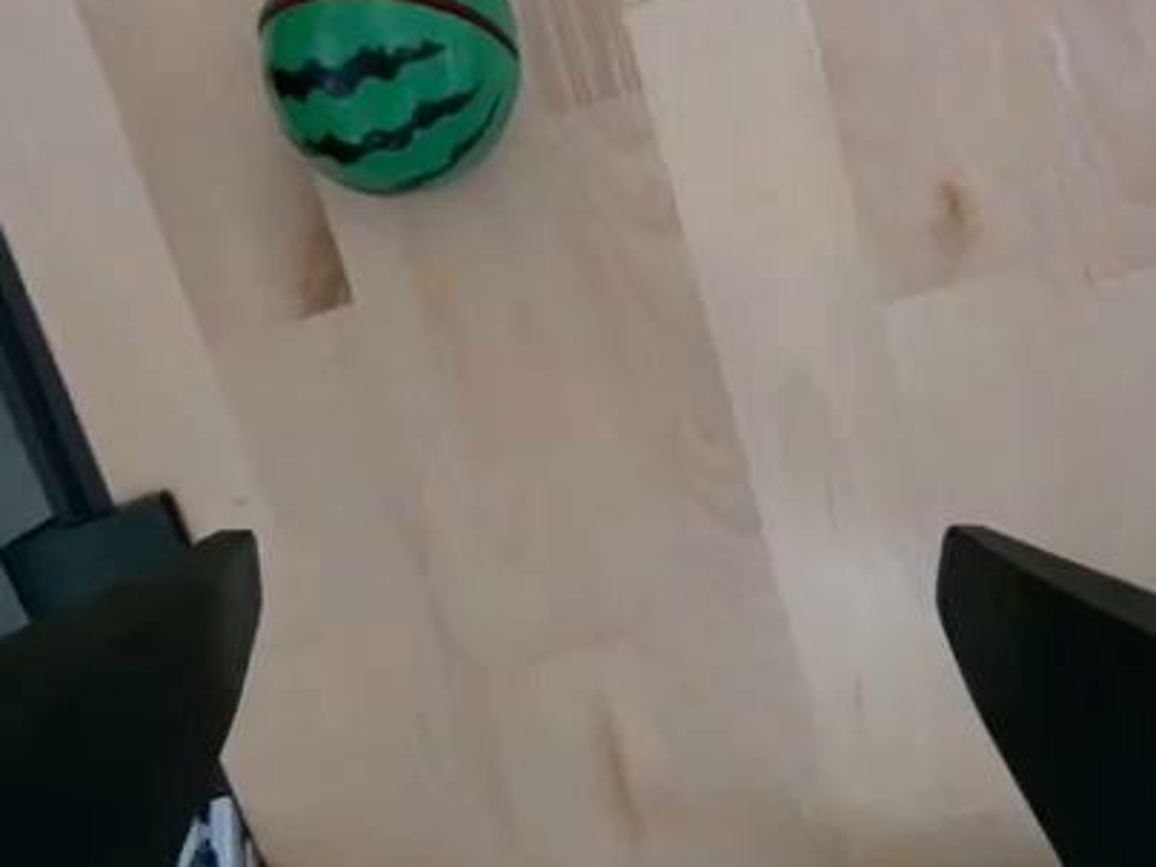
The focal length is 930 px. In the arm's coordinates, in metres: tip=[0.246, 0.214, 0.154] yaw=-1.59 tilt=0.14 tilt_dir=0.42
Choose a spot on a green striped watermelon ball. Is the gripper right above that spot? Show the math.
Green striped watermelon ball: at (390, 52)
Going straight down, the gripper lands at: (579, 345)
Error right in the picture ≈ -0.041 m
Error up in the picture ≈ 0.071 m
Picture right, in the arm's axes = (cos(yaw), sin(yaw)) = (cos(-1.59), sin(-1.59)) = (-0.019, -1.000)
Picture up, in the arm's axes = (-sin(yaw), cos(yaw)) = (1.000, -0.019)
Move = error right × picture right + error up × picture up = -0.041 × (-0.019, -1.000) + 0.071 × (1.000, -0.019) = (0.072, 0.040) m
Goal = tip + move = (0.246, 0.214) + (0.072, 0.040) = (0.318, 0.254) m
Length of the move = √(0.072² + 0.040²) = 0.082 m
Lined up (within 0.02 m)? 0.082 ≥ 0.02, so no
